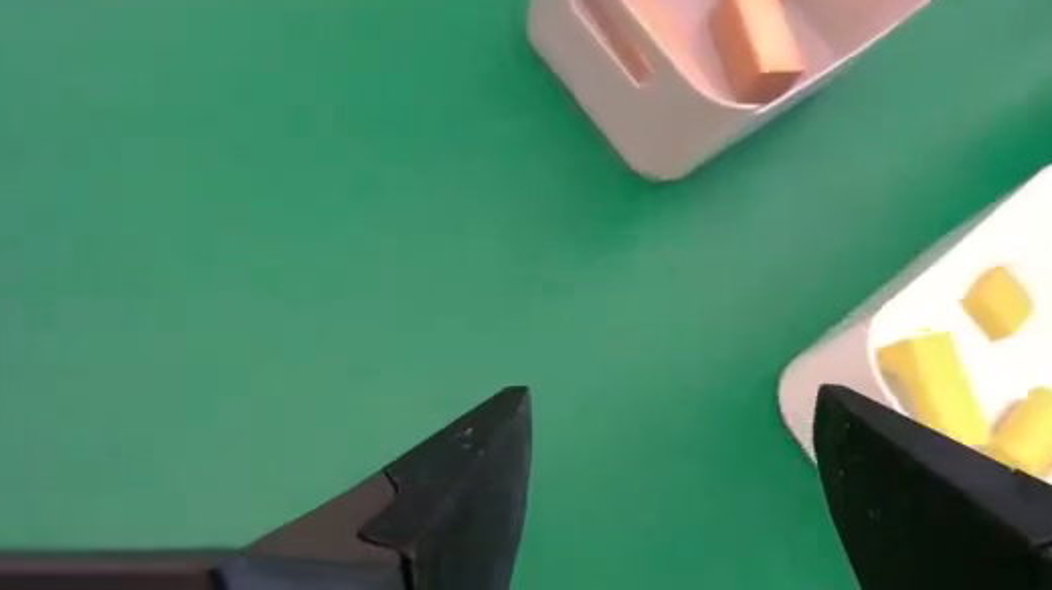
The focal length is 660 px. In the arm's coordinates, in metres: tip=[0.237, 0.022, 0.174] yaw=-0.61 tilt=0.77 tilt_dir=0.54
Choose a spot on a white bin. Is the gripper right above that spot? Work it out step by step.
White bin: at (668, 114)
Spot straight below the gripper: (478, 496)
Offset right in the picture ≈ 0.063 m
Offset up in the picture ≈ 0.163 m
Picture right, in the arm's axes = (cos(yaw), sin(yaw)) = (cos(-0.61), sin(-0.61)) = (0.820, -0.573)
Picture up, in the arm's axes = (-sin(yaw), cos(yaw)) = (0.573, 0.820)
Move = offset right · picture right + offset up · picture up = 0.063 · (0.820, -0.573) + 0.163 · (0.573, 0.820) = (0.145, 0.098) m
Target = tip + move = (0.237, 0.022) + (0.145, 0.098) = (0.382, 0.120) m
Distance to move = √(0.145² + 0.098²) = 0.175 m
Lined up (within 0.02 m)? 0.175 ≥ 0.02, so no
